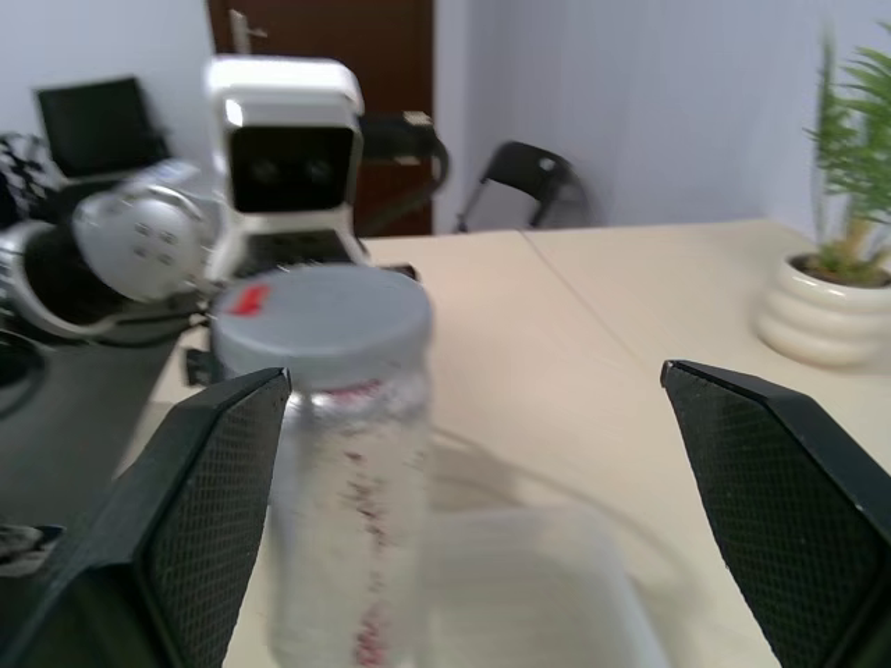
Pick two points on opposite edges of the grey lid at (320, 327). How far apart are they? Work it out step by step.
Physical size ≈ 4.8 cm
Edge pixels: (213, 332), (430, 323)
Size in pixels = sqrt((430 - 213)^2 + (332 - 323)^2) = 217 px
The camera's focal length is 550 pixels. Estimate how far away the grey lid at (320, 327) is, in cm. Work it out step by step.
Distance from the camera = focal length * physical size / size in pixels = 550 * 4.8 / 217 = 12.2 cm
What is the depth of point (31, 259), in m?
0.276
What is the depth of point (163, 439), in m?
0.069
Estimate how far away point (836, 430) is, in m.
0.068
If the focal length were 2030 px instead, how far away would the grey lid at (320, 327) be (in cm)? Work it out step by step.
Distance from the camera = focal length * physical size / size in pixels = 2030 * 4.8 / 217 = 44.9 cm
